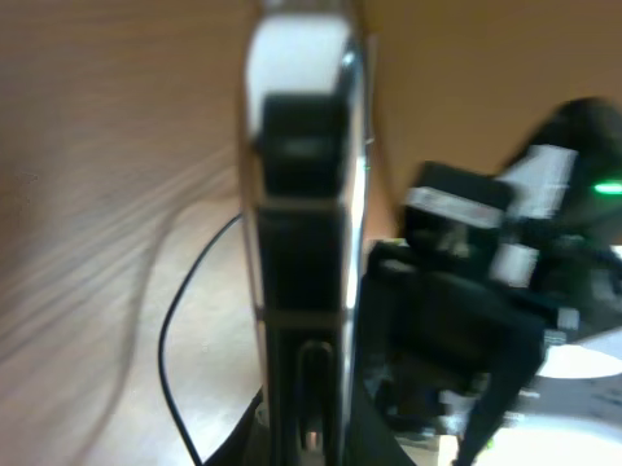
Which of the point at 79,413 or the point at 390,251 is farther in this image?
the point at 79,413

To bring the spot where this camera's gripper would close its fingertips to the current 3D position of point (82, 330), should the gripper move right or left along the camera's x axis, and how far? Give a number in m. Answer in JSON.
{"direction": "left", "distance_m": 0.141}

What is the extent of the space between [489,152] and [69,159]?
78.4 cm

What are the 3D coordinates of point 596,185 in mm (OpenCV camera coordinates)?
(143, -24, 205)

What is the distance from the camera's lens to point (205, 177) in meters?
0.370

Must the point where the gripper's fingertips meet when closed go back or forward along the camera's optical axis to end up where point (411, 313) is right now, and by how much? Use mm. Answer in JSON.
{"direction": "forward", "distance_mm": 105}

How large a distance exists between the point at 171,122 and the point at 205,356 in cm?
19.6

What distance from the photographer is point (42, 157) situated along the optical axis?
0.241m

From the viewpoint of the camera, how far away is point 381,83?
870 mm

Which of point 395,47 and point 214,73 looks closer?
point 214,73

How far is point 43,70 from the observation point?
9.60 inches

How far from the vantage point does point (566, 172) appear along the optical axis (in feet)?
0.703

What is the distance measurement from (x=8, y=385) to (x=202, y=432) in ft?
0.567

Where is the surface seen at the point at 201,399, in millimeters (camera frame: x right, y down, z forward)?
(-91, 139, 352)

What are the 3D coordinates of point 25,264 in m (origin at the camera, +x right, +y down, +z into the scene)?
(-0.154, 0.017, 0.230)

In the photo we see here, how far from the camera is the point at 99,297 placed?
0.884 ft

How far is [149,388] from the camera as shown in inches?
11.93

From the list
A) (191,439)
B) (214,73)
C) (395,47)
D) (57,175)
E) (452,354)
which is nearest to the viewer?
(452,354)

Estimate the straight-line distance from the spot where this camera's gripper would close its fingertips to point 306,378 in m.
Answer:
0.039

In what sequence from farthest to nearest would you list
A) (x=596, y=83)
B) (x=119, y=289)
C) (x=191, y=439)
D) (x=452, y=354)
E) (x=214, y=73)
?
(x=596, y=83) → (x=214, y=73) → (x=191, y=439) → (x=119, y=289) → (x=452, y=354)

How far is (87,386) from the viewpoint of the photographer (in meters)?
0.259

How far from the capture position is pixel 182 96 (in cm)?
34.7

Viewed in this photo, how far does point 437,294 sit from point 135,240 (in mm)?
211

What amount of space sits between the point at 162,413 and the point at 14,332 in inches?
5.11

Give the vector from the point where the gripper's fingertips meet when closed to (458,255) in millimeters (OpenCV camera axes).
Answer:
(69, -23, 106)

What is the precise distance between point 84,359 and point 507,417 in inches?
9.28
